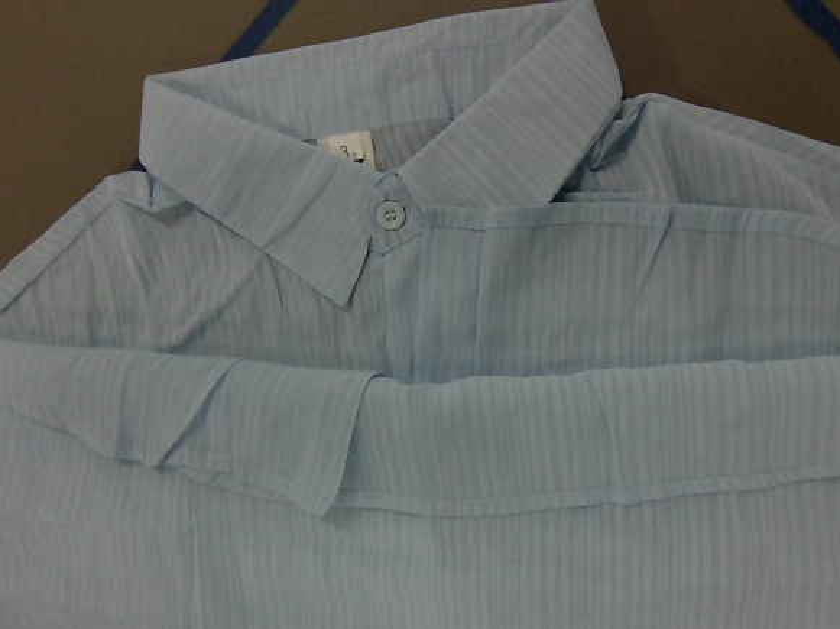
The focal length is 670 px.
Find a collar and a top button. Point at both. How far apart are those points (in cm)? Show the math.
Collar: pixel (522, 80), depth ≈ 28.4 cm
Top button: pixel (391, 216), depth ≈ 29.7 cm
Gap across the image ≈ 7.9 cm
Depth gap = 29.7 - 28.4 = 1.3 cm
Straight-line distance = √(gap across the image² + depth gap²) = √(7.9² + 1.3²) = 8.0 cm
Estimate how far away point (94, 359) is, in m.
0.323
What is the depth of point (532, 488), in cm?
29.8
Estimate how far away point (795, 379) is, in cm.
27.1
